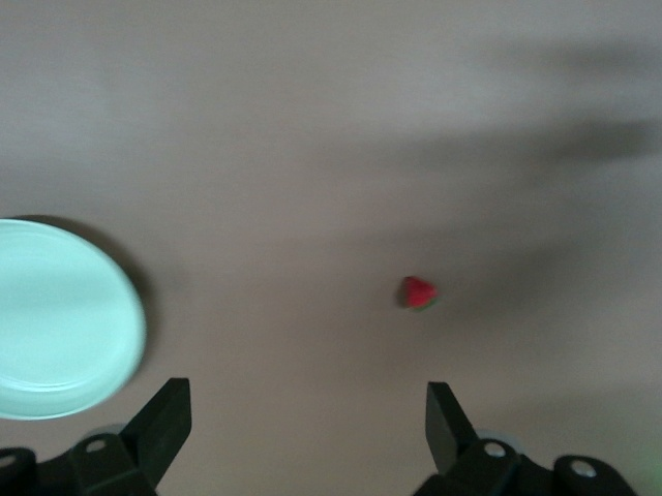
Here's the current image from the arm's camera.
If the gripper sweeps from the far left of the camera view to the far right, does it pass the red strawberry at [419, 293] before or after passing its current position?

After.

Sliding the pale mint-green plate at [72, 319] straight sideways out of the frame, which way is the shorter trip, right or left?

Left.

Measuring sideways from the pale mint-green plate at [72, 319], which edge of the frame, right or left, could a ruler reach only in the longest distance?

Right.

